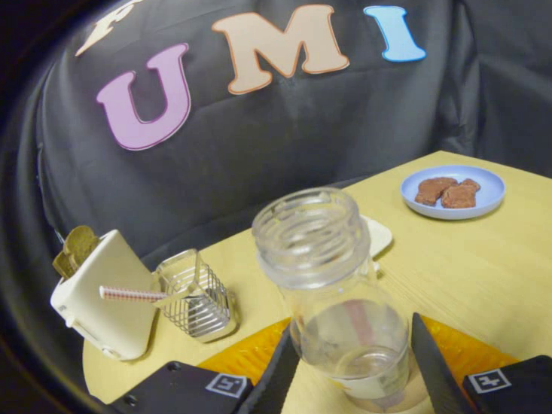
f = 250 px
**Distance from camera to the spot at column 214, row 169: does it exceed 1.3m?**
No

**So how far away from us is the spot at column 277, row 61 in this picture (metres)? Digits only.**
0.544

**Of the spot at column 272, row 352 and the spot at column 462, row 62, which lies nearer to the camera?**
spot at column 272, row 352

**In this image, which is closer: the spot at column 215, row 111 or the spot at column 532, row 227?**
spot at column 532, row 227

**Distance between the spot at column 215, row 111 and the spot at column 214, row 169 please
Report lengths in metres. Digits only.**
0.174

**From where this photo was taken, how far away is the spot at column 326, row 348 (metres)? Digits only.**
0.099

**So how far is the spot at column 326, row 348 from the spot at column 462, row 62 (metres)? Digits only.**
0.994

